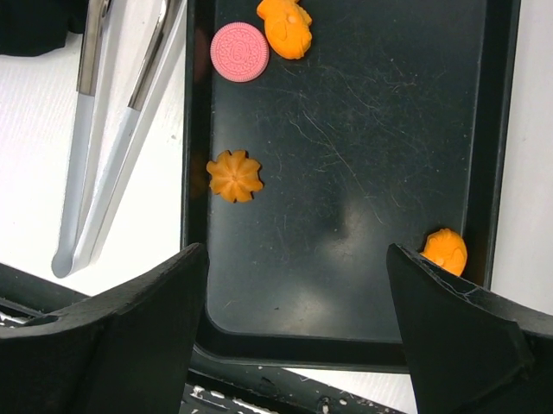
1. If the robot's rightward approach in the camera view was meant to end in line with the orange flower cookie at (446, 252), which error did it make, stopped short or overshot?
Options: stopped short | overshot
stopped short
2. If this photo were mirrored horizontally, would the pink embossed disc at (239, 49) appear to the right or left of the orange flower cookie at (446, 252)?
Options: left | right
right
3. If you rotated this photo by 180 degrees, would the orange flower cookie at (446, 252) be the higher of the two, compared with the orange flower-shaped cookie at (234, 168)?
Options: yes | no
yes
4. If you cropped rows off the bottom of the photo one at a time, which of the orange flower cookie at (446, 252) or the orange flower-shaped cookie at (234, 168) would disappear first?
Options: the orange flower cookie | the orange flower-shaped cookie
the orange flower cookie
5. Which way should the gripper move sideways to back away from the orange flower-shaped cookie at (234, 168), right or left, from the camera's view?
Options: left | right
right
